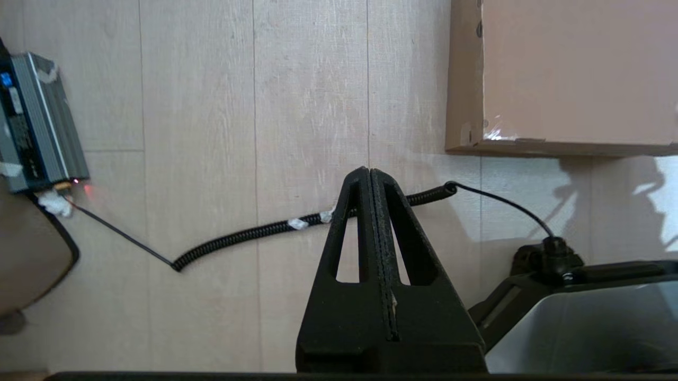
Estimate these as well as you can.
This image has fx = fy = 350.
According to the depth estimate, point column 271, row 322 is 64.7 cm from the camera.
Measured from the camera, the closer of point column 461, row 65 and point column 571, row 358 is point column 571, row 358.
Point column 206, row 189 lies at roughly 63.3 cm from the camera.
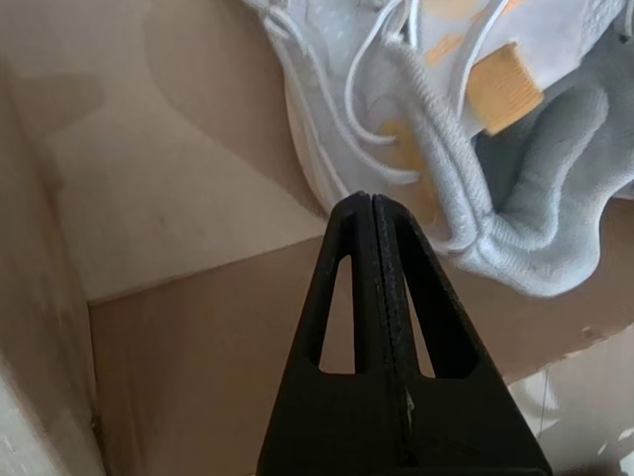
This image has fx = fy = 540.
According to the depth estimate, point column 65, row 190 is 23.7 cm from the camera.
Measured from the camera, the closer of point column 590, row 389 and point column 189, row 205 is point column 189, row 205.
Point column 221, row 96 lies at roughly 24.3 cm from the camera.
